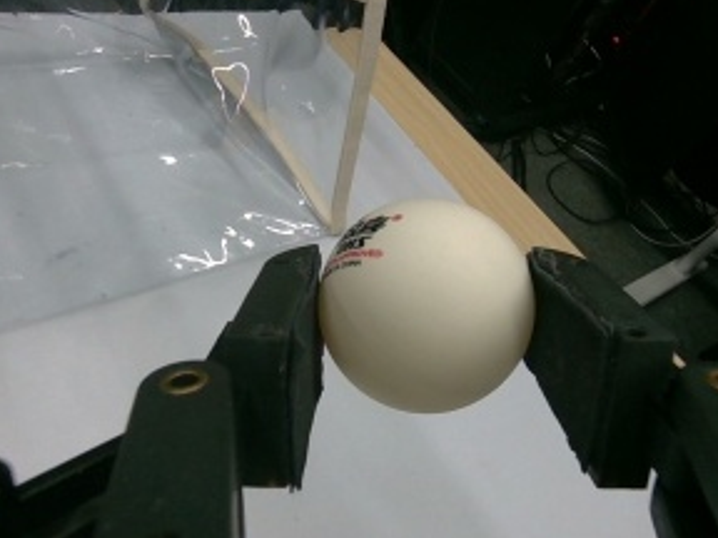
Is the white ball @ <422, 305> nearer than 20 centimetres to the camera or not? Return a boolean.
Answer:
True
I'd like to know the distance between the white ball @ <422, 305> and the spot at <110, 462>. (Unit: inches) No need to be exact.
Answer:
I'd say 2 inches.
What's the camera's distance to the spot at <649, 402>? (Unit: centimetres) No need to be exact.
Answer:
Looks like 7 centimetres.
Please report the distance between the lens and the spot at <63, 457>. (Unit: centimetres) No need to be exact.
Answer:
Close to 24 centimetres.
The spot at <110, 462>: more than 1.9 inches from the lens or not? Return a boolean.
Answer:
True
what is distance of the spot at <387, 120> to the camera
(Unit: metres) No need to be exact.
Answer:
The spot at <387, 120> sits about 0.47 metres away.
